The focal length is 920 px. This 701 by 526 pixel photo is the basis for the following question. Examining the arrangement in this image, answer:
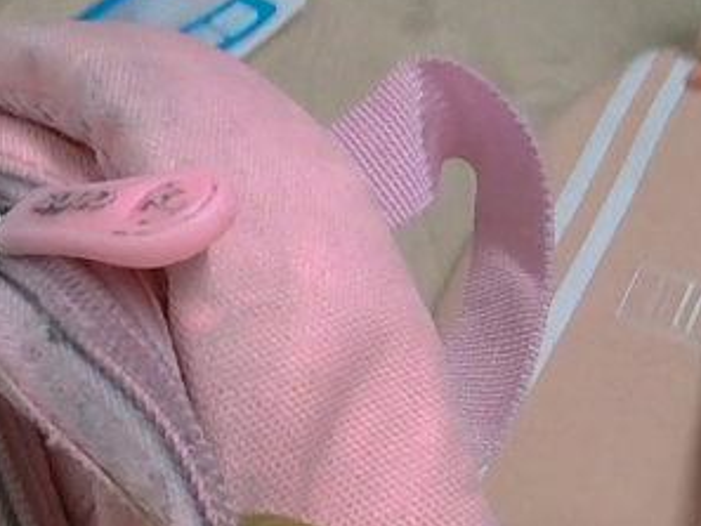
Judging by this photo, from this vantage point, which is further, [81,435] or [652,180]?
[652,180]

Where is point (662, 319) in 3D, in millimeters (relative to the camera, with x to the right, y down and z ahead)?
(90, 16, 288)

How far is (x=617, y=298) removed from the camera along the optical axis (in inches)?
11.53

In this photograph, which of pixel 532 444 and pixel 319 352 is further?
pixel 532 444

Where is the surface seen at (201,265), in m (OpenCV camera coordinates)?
(-0.015, 0.000, 0.090)

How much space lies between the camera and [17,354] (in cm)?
8.7

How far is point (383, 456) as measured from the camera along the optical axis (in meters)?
0.094

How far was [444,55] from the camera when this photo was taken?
0.379 metres

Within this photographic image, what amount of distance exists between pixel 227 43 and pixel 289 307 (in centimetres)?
32.2

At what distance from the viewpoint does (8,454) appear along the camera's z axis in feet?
0.376

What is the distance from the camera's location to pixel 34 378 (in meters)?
0.086

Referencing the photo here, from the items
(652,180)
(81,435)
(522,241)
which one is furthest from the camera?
(652,180)

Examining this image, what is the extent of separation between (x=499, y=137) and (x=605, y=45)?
224 mm

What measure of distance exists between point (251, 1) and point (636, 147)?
0.601 ft

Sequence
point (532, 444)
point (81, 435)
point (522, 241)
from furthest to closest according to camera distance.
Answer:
point (532, 444) > point (522, 241) > point (81, 435)

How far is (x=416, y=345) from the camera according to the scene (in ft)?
0.330

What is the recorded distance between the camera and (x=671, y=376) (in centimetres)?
27.6

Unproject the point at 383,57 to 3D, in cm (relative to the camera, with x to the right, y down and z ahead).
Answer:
(1.3, -8.5, 38.3)

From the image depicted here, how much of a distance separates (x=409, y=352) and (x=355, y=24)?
1.042 feet

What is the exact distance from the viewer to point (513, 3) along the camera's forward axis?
39.2 cm

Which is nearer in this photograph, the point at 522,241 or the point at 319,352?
the point at 319,352

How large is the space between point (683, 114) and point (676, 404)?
105 millimetres
